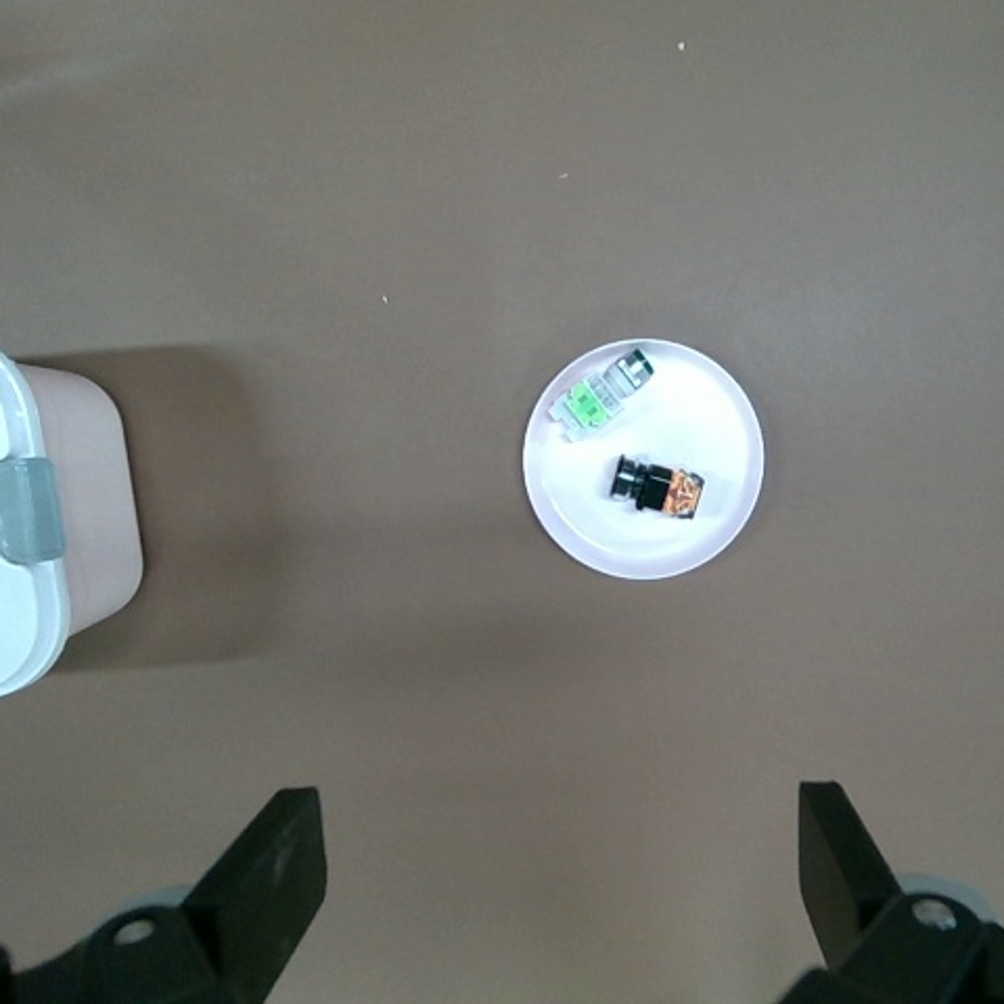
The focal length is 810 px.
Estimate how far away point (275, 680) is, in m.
0.668
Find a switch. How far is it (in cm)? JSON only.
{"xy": [657, 488], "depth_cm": 61.7}
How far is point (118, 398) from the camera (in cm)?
64.3
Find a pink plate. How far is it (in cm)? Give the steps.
Location: (567, 513)
Edge pixels: (523, 460), (764, 460)
Span in pixels = 764 - 523 = 241 px
Real span ~ 18.6 cm
Distance from the camera = focal length * real span / span in pixels = 810 * 18.6 / 241 = 62.5 cm
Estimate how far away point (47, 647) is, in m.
0.513
